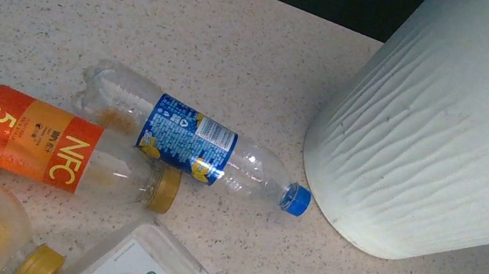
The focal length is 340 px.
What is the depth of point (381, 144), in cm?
30.0
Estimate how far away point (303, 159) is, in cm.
41.8
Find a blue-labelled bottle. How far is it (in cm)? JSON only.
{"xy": [120, 99], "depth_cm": 28.4}
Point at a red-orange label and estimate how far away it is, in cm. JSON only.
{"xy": [28, 137], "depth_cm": 23.4}
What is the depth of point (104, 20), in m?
0.372
